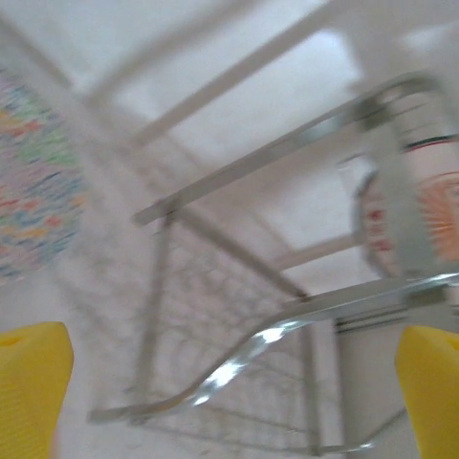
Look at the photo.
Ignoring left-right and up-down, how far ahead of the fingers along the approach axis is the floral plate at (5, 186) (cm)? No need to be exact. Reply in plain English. Something like 29 centimeters.
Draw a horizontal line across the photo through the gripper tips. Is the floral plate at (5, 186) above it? Yes.
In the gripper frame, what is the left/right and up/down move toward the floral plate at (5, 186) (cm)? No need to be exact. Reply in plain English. Go 24 centimeters left and 8 centimeters down.
